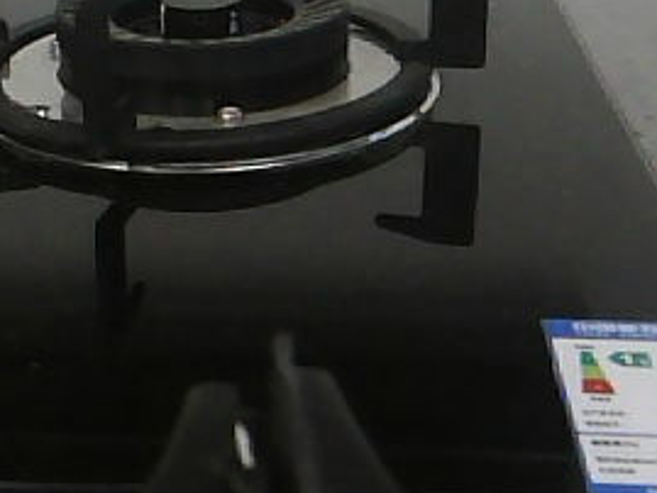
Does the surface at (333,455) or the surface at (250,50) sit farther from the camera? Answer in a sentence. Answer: The farther one is the surface at (250,50).
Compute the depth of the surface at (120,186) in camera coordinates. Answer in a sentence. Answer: It's roughly 36.6 cm from the lens.
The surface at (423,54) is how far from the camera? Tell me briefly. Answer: Around 43.7 cm.
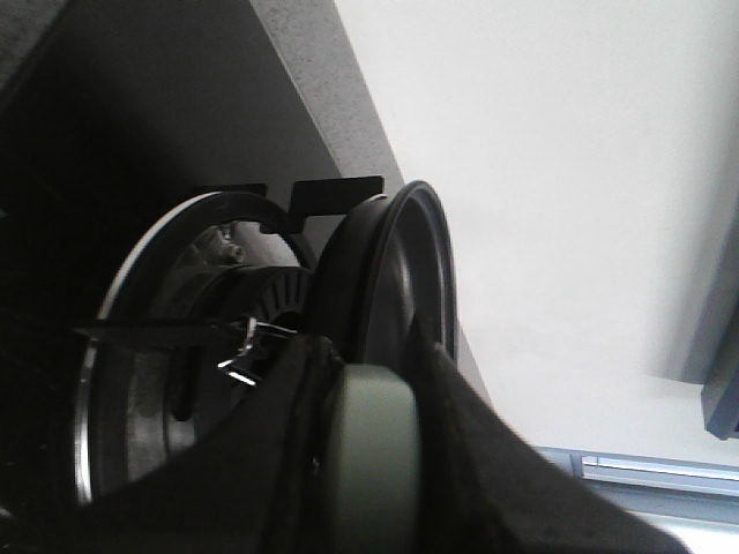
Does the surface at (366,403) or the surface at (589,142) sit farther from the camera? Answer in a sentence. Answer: The farther one is the surface at (589,142).
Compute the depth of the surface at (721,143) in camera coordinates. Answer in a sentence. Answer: It's roughly 43.1 cm from the lens.
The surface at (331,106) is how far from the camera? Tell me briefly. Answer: Around 38.7 cm.
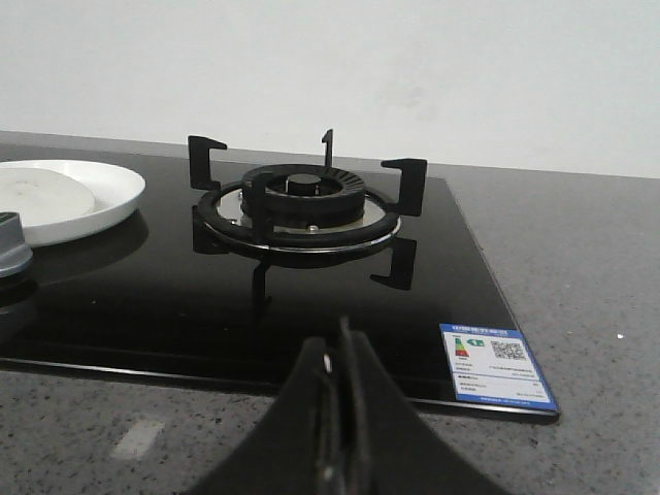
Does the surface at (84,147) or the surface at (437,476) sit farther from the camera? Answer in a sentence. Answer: The farther one is the surface at (84,147).
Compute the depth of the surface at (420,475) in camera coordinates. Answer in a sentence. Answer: It's roughly 6.2 cm from the lens.
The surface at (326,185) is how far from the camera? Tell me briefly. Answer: Around 45.8 cm.
